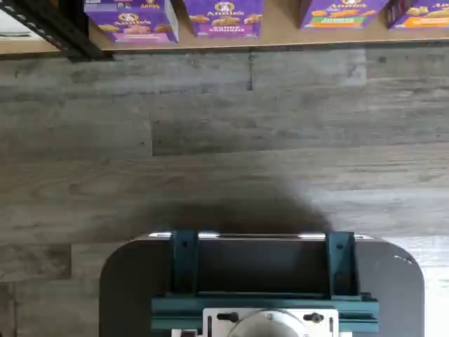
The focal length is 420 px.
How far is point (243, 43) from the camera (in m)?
0.921
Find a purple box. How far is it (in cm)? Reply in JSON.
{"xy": [214, 19], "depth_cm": 80.7}
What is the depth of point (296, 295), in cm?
61.0
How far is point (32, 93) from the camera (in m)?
1.004
